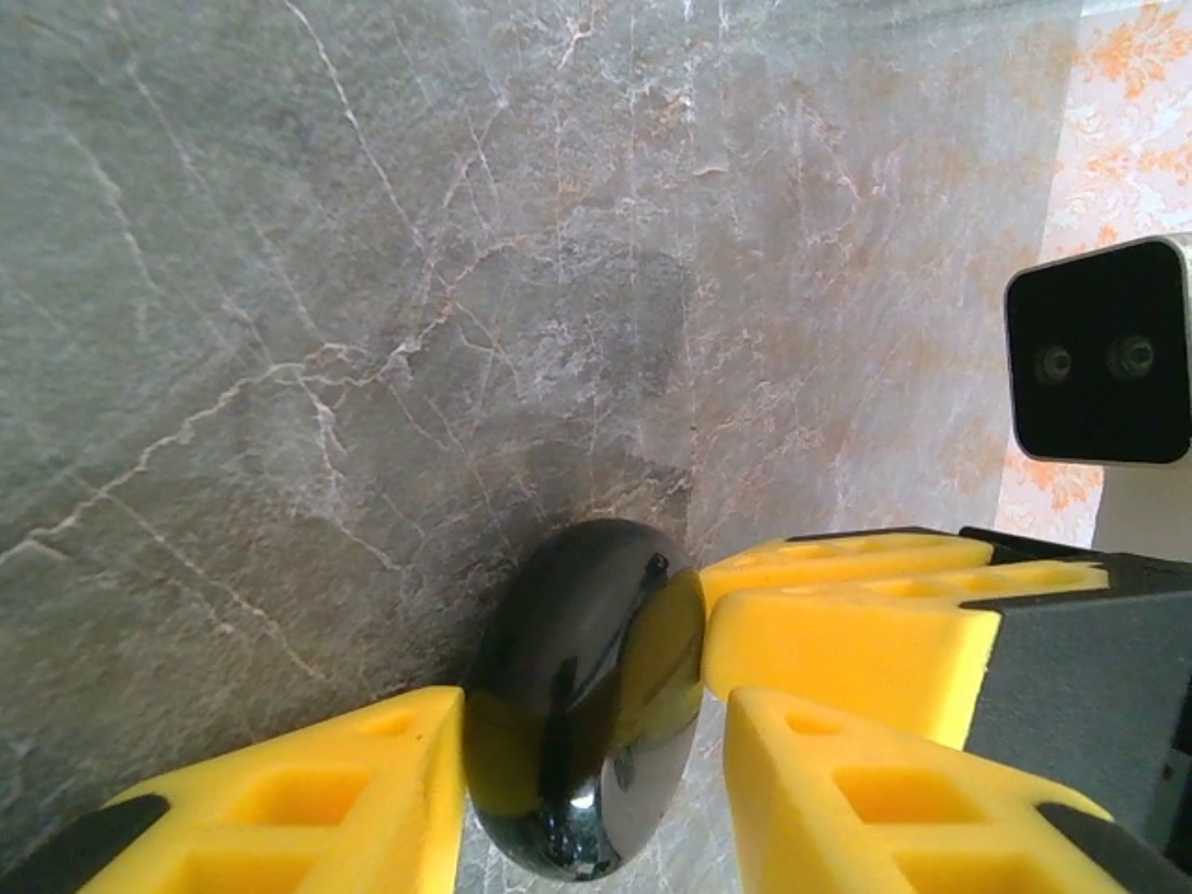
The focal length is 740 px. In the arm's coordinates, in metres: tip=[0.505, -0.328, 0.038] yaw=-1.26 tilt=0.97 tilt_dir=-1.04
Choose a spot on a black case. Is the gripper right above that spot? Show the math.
Black case: at (568, 717)
Where the gripper would land: (596, 719)
Error right in the image ≈ -0.007 m
Error up in the image ≈ 0.004 m
Image right, in the arm's axes = (cos(yaw), sin(yaw)) = (cos(-1.26), sin(-1.26)) = (0.306, -0.952)
Image up, in the arm's axes = (-sin(yaw), cos(yaw)) = (0.952, 0.306)
Move = error right × image right + error up × image up = -0.007 × (0.306, -0.952) + 0.004 × (0.952, 0.306) = (0.002, 0.008) m
Target = tip + move = (0.505, -0.328) + (0.002, 0.008) = (0.507, -0.320) m
Length of the move = √(0.002² + 0.008²) = 0.008 m
Lined up (within 0.02 m)? 0.008 < 0.02, so yes
